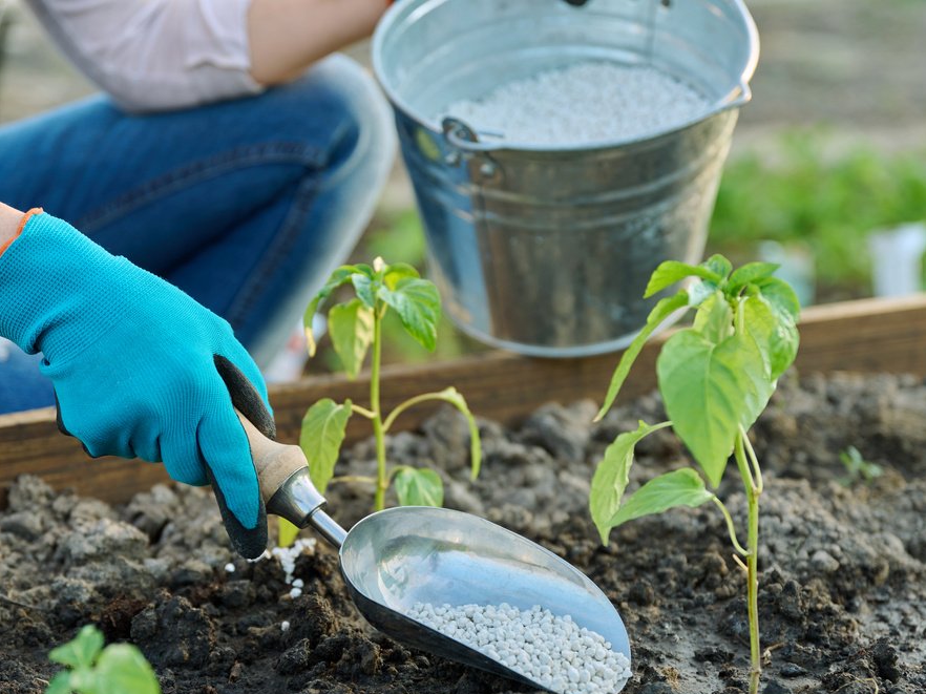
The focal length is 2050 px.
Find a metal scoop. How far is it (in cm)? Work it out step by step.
Pixel: (436, 566)
Edge pixels: (259, 481), (627, 652)
Span in pixels = sqrt((627 - 259)^2 + (652 - 481)^2) = 406 px
Real span ≈ 20.9 cm
Distance from the camera = focal length * real span / span in pixels = 2050 * 20.9 / 406 = 105.5 cm
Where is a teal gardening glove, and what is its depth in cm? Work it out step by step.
Pixel: (131, 363)
Edge pixels: (5, 246), (264, 507)
Span in pixels = sqrt((264 - 5)^2 + (507 - 246)^2) = 368 px
Real span ≈ 18.4 cm
Distance from the camera = focal length * real span / span in pixels = 2050 * 18.4 / 368 = 102.5 cm
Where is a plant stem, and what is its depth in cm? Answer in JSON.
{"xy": [750, 562], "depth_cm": 98.6}
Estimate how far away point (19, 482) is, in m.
1.19
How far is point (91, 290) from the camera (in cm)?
102.5
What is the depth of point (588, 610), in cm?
104.0
